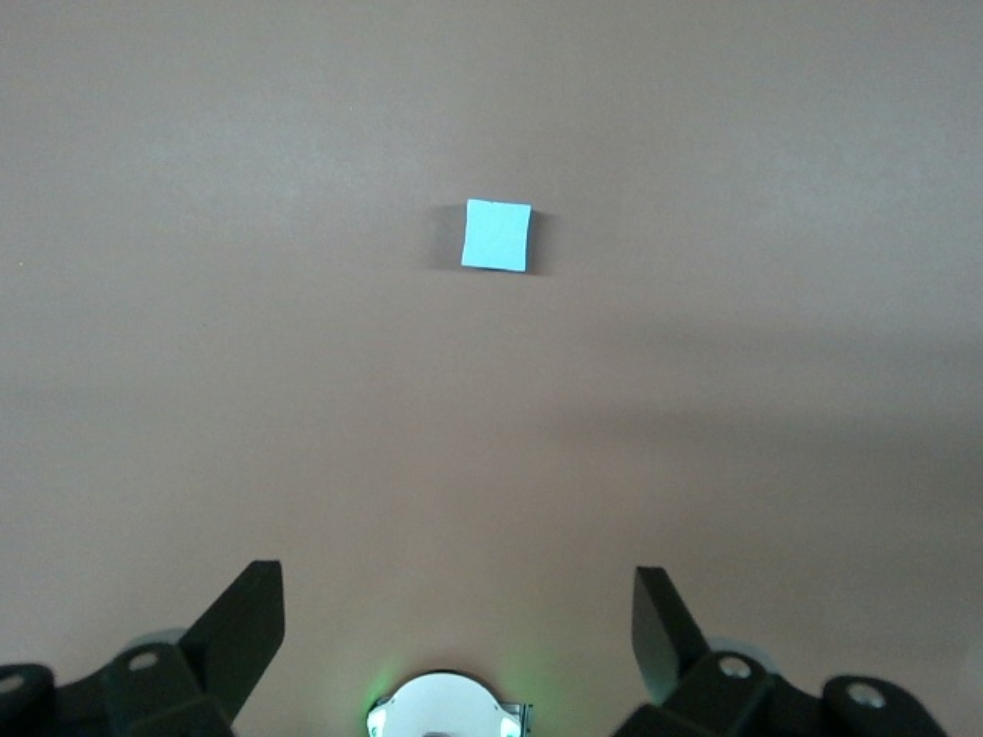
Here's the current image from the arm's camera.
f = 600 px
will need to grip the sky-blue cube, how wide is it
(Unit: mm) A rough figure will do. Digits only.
57

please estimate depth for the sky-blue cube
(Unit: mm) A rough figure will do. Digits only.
552

